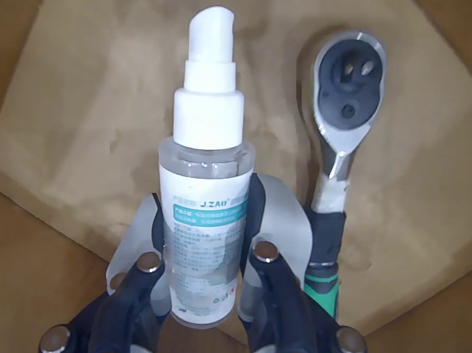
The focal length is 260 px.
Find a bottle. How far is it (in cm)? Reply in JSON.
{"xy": [207, 163], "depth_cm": 9.1}
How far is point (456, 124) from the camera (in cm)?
12.7
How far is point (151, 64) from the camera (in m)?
0.126
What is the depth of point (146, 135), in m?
0.142
